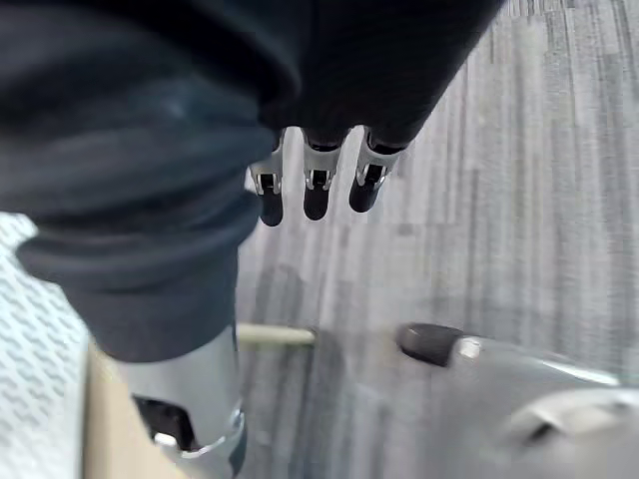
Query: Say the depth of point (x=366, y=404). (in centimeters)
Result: 55.5 centimeters
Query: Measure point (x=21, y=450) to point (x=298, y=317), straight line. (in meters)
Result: 0.493 meters
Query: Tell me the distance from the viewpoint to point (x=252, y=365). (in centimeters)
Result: 66.2 centimeters
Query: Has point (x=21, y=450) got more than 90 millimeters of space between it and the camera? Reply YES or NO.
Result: YES
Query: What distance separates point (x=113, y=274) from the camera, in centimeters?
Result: 4.8 centimeters
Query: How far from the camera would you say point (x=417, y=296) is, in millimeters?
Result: 568 millimeters
